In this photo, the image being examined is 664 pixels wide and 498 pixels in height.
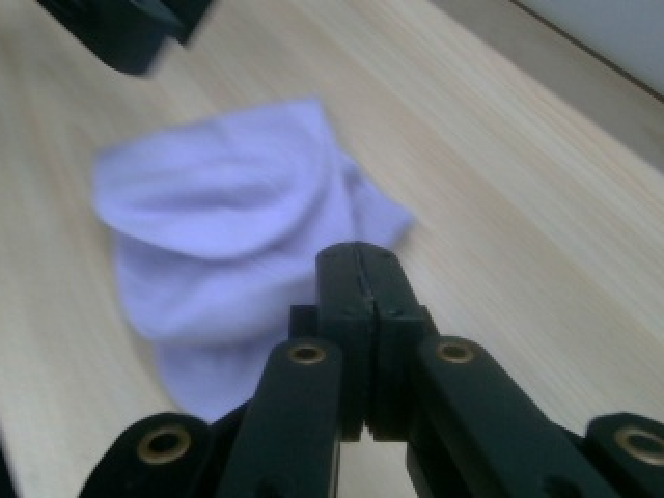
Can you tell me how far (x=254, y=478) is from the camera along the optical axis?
4.5 centimetres

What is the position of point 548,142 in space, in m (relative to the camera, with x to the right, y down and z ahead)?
(0.088, -0.043, 0.187)

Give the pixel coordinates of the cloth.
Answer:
(214, 227)

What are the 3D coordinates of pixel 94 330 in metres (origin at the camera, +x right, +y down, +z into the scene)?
(-0.085, 0.029, 0.156)

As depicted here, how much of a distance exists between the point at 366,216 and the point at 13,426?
0.462ft

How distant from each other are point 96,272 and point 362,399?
0.133 metres

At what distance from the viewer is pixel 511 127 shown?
0.624ft

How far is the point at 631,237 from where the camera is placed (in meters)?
0.167

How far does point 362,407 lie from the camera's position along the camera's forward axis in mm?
73

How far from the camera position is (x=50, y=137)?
19.5 cm

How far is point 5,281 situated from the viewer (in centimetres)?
16.5

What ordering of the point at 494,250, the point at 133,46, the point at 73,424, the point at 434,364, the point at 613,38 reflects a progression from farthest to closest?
the point at 613,38 > the point at 494,250 > the point at 73,424 > the point at 133,46 > the point at 434,364

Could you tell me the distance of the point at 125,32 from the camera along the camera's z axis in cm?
11.1

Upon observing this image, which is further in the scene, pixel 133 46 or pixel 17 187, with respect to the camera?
pixel 17 187

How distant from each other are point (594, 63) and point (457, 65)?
5.9 cm

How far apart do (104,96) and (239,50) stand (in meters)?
0.067

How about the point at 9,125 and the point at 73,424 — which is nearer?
the point at 73,424

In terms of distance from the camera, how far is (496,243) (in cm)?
16.8
